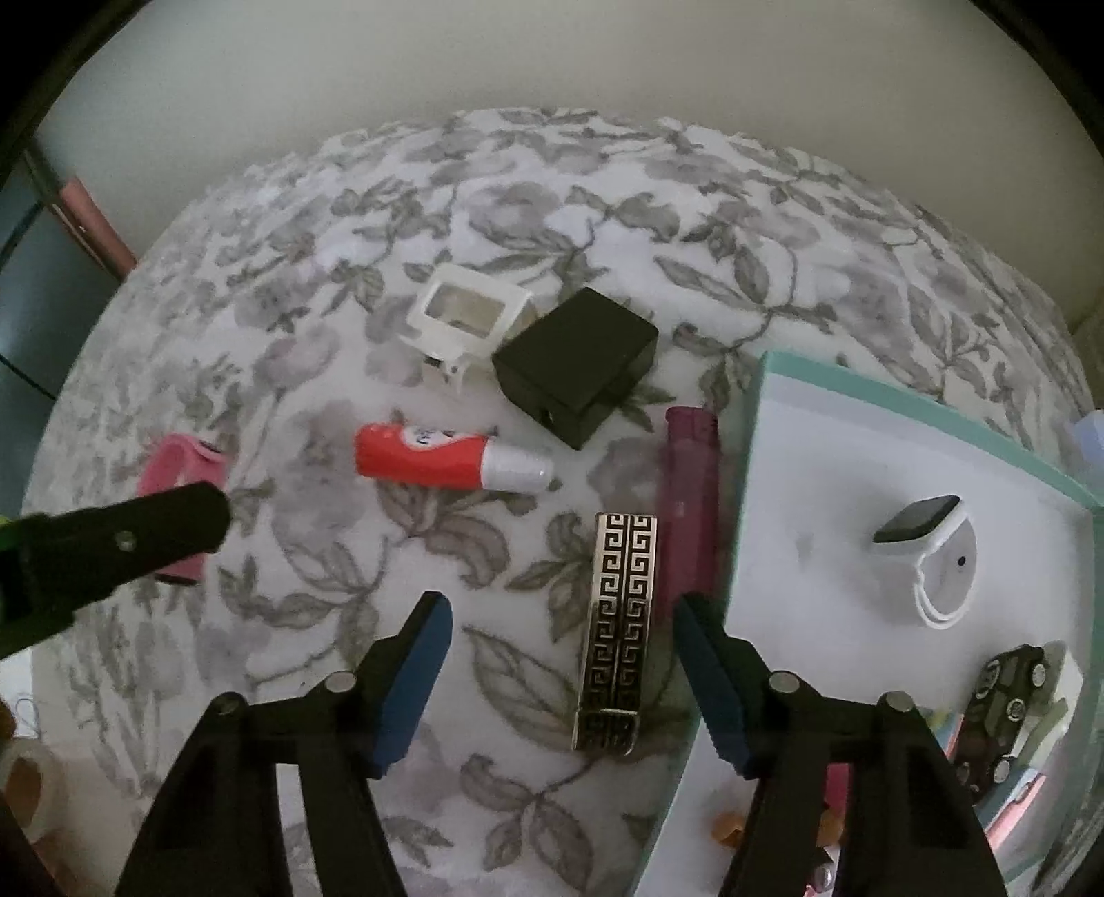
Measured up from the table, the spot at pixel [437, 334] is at two centimetres.
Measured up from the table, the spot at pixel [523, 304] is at three centimetres.
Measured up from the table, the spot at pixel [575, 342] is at three centimetres.
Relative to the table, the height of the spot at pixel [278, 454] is zero centimetres.
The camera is fifteen centimetres above the table.
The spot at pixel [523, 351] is three centimetres above the table.
